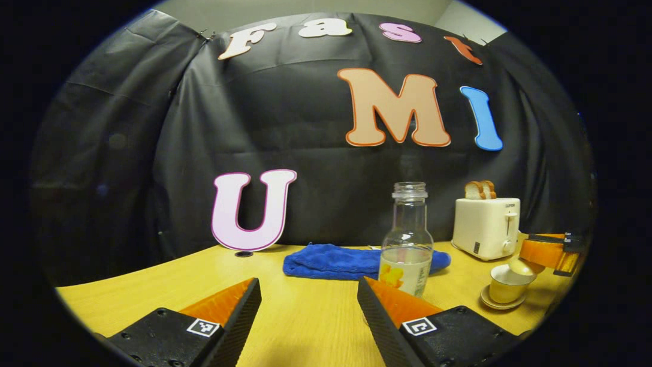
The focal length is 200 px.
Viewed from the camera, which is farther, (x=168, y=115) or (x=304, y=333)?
(x=168, y=115)

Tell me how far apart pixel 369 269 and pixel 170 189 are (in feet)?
2.447

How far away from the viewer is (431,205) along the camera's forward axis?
0.585m

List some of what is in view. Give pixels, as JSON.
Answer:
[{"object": "worktop", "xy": [298, 349]}]

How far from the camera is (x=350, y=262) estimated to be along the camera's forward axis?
14.88 inches

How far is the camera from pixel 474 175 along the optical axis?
1.840ft

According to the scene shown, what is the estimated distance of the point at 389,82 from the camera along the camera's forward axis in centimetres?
57.0

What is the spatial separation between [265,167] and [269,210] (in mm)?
178

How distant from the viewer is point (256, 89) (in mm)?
634

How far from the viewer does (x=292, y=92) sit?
614 mm

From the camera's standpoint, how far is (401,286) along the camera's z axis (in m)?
0.176

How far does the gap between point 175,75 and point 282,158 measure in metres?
0.761

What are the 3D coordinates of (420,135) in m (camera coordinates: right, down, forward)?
(0.312, -0.184, 0.565)

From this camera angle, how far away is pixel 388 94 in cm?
55.3

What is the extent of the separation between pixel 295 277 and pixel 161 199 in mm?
638

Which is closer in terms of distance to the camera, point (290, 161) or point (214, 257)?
point (214, 257)

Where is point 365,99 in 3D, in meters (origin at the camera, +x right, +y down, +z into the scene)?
(0.128, -0.306, 0.553)

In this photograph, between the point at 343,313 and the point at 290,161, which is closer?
the point at 343,313
